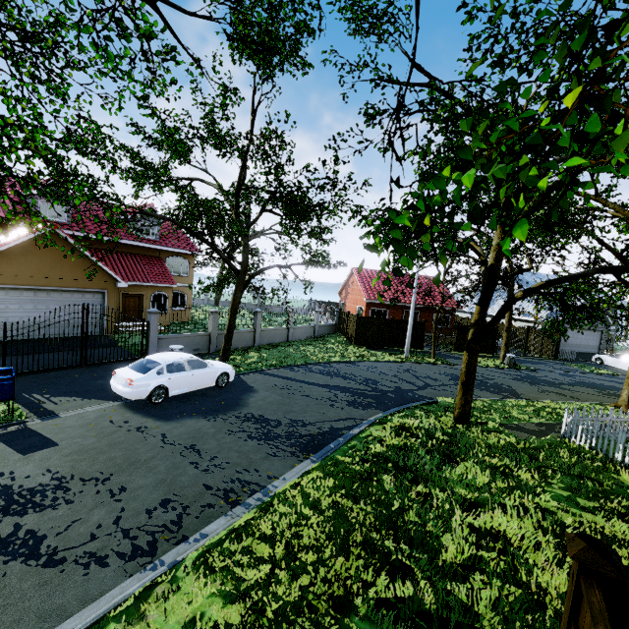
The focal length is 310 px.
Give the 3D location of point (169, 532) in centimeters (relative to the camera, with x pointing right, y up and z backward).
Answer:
(-256, -384, -555)

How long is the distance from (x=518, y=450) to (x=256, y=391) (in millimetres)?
9357

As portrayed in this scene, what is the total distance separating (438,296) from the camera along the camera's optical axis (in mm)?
33562

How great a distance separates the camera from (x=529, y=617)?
4465 mm

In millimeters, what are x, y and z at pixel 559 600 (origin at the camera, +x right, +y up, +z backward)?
(3563, -4163, -4570)

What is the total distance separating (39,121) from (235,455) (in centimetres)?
1148

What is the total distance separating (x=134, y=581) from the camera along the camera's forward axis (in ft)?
15.2

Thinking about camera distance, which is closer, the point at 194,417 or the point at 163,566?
the point at 163,566

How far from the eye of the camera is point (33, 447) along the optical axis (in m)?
7.61

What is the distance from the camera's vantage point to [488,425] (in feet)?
38.2

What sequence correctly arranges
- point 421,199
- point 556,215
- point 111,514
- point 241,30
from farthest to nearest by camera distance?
point 241,30, point 111,514, point 556,215, point 421,199

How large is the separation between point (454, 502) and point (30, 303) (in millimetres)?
19207

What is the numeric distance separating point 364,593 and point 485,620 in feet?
5.49

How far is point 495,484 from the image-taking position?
782cm

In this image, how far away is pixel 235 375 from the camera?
15.0 metres

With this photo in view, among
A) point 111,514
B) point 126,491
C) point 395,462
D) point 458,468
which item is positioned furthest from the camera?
point 395,462

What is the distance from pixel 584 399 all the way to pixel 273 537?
19.2 meters

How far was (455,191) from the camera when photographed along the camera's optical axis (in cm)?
215

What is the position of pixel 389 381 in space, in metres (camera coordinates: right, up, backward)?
(3.96, -3.55, -16.58)

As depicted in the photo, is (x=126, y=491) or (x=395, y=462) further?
(x=395, y=462)

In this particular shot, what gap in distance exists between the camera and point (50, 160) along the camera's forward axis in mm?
13211

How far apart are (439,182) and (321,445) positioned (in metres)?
8.53

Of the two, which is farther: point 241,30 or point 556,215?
point 241,30
